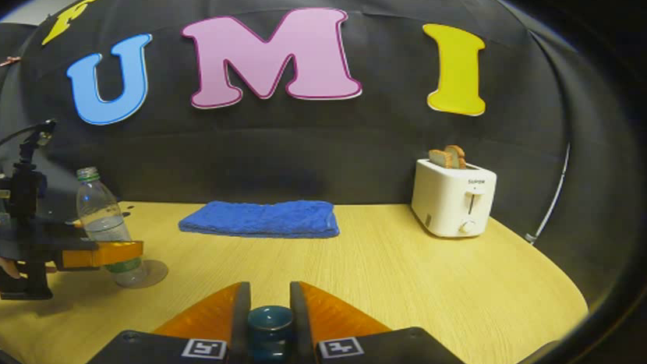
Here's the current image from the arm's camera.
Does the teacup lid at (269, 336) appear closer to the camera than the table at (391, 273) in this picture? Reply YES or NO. YES
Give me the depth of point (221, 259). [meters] approx. 0.367 meters
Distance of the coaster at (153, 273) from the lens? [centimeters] approx. 28.7 centimeters
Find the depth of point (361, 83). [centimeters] approx. 47.3 centimeters
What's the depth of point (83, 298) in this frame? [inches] approx. 6.5 inches
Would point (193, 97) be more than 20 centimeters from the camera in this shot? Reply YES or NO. YES
